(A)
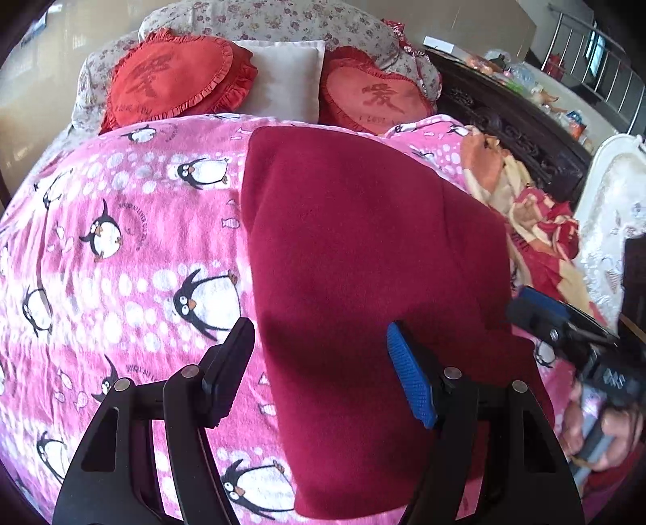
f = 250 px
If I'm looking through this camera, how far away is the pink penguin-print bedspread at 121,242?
5.9 in
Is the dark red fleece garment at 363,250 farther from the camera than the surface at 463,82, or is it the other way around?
The surface at 463,82
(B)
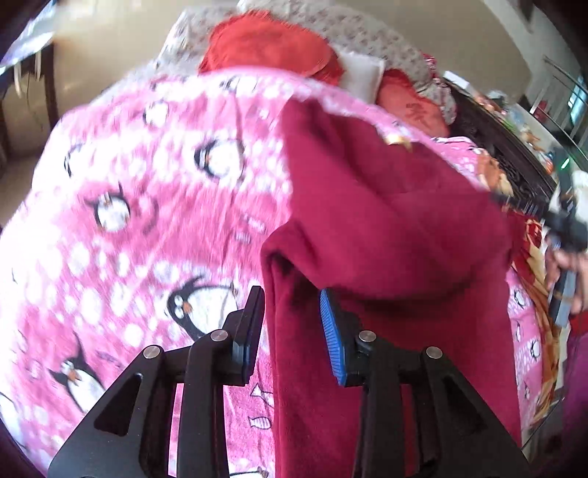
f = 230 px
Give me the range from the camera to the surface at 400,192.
8.9 in
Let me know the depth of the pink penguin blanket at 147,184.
6.6 in
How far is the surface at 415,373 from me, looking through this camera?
2.5 in
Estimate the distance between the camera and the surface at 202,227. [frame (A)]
6.7 in
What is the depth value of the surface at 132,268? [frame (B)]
5.1 in
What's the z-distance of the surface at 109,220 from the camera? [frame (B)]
5.3 in
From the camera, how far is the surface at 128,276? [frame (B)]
5.0 in
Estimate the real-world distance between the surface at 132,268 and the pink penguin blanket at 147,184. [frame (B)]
3.2 in
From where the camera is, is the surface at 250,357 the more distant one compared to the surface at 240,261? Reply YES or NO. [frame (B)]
NO
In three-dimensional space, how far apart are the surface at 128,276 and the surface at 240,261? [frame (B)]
3.4 in
